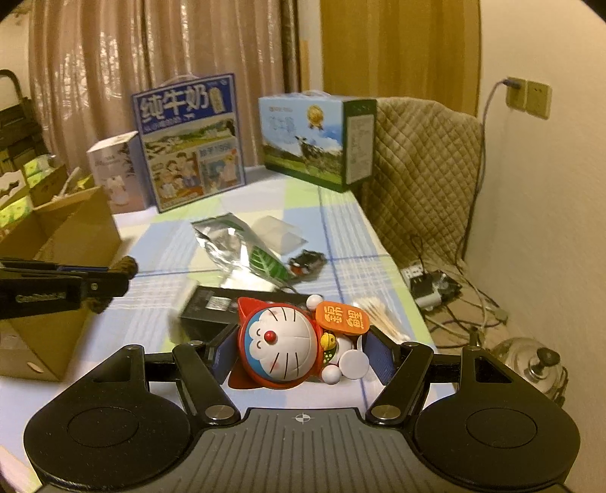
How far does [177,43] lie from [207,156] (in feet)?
3.97

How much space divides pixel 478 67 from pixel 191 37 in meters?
1.39

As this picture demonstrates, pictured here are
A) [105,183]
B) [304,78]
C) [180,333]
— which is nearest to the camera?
[180,333]

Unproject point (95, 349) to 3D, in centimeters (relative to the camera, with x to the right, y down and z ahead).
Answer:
(-27.4, 11.6, 29.0)

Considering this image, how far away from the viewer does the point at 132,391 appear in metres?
0.06

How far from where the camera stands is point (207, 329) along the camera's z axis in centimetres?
23.7

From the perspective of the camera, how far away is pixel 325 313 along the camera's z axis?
0.13m

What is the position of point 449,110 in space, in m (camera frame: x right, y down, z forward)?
(0.428, -0.440, 0.662)

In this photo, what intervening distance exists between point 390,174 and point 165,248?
59.9 cm

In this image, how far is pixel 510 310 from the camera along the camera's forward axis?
66.8 centimetres

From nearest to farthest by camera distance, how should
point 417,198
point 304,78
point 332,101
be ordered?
point 332,101 < point 417,198 < point 304,78

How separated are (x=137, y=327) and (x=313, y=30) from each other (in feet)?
2.96

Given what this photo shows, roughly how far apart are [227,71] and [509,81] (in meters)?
1.36

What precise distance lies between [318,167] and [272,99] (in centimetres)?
21.5

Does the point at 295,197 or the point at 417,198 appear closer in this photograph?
the point at 295,197

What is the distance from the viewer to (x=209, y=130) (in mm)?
547

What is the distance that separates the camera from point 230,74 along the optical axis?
500 millimetres

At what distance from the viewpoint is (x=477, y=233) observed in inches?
32.10

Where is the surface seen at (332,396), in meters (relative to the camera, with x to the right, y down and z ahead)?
(0.029, 0.128, 0.249)

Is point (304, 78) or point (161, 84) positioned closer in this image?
point (304, 78)

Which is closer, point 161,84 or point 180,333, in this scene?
point 180,333

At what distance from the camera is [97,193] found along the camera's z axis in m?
0.41

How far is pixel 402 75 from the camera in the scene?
63.7 cm
